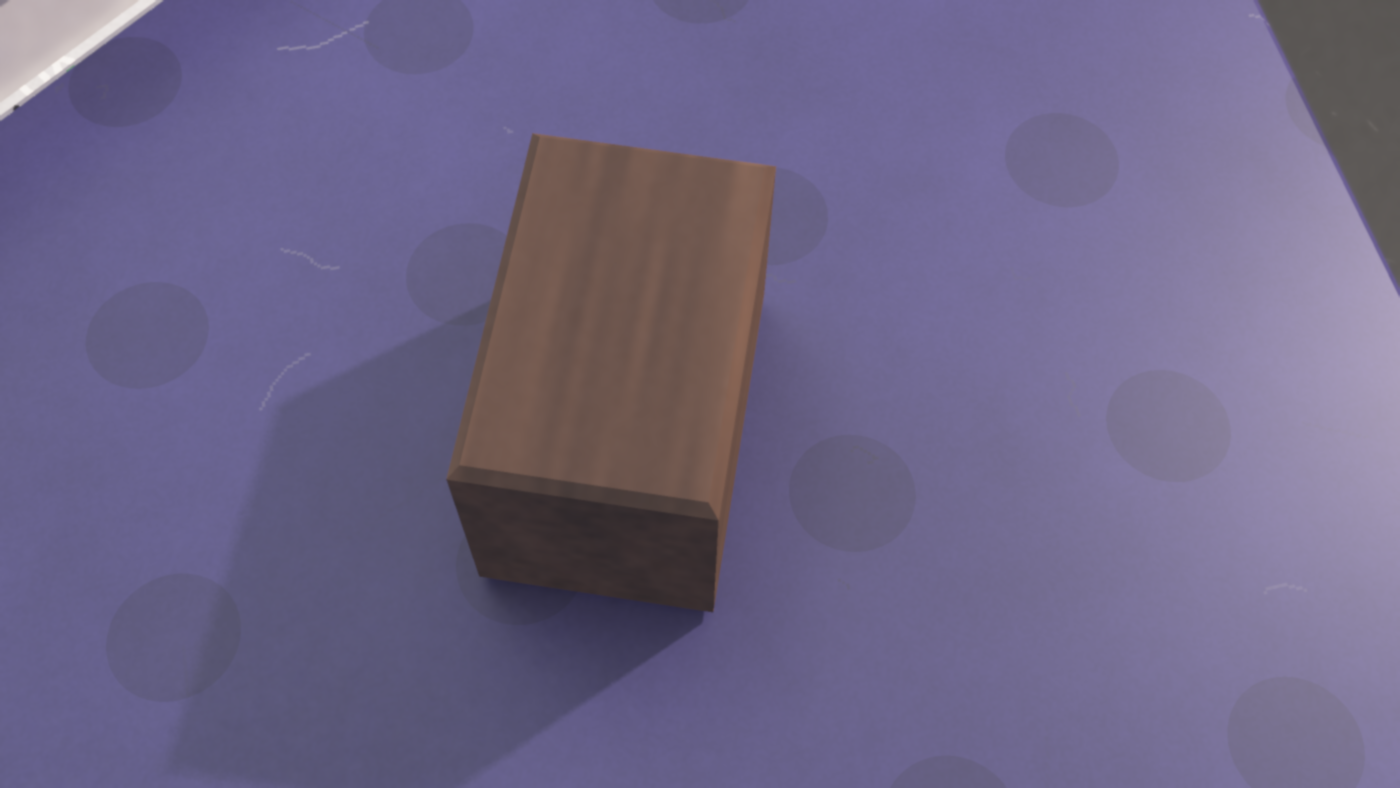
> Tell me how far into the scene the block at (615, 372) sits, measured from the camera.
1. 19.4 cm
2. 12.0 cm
1. 19.4 cm
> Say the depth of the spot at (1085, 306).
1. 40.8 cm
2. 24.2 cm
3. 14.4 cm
2. 24.2 cm
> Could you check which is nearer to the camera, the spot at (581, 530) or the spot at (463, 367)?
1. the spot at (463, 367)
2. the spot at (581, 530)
2. the spot at (581, 530)
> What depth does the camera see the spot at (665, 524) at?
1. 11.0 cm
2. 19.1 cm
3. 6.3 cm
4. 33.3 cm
2. 19.1 cm
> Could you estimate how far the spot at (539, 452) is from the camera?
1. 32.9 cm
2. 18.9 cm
2. 18.9 cm
